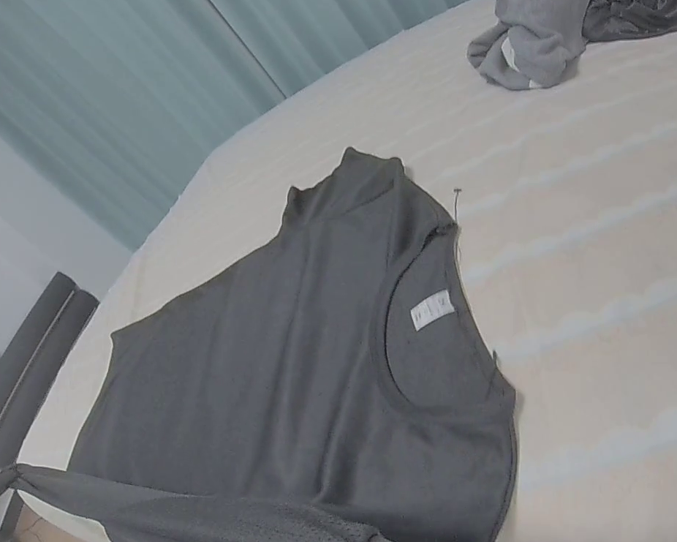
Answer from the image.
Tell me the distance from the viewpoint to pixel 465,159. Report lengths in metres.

0.393 m

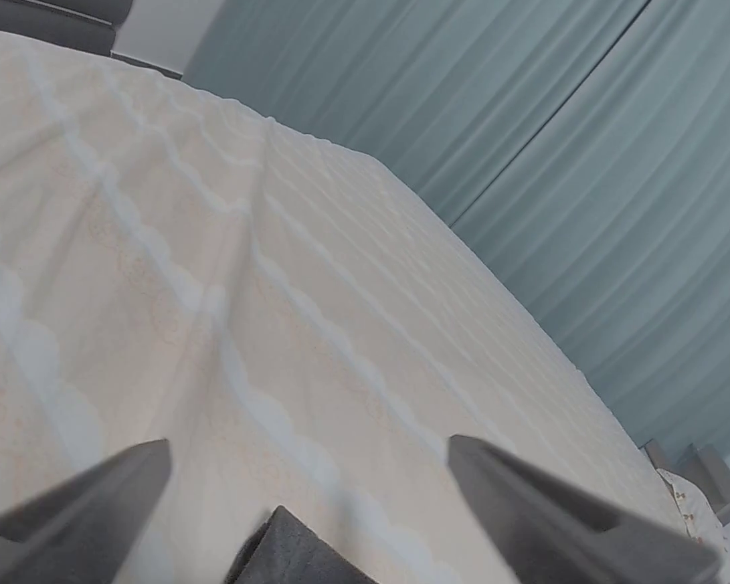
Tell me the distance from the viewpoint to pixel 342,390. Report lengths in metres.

0.175 m

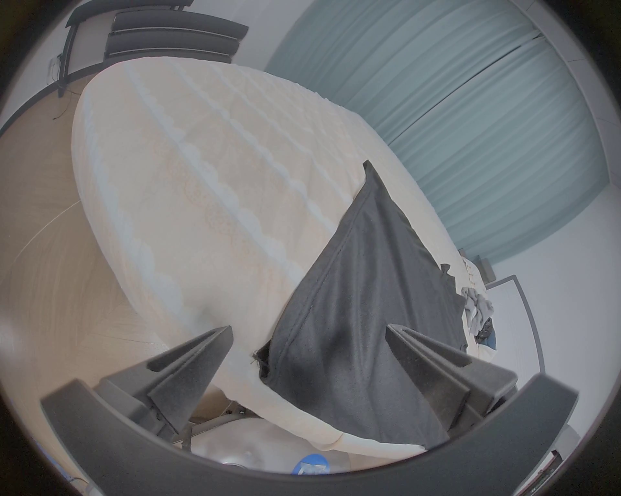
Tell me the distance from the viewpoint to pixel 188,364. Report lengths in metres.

0.050 m

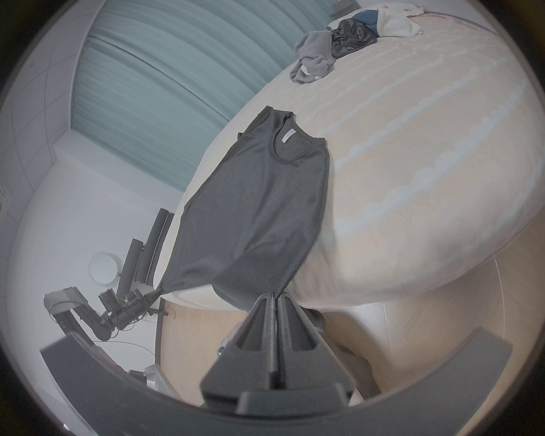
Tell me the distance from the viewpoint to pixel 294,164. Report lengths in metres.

0.202 m

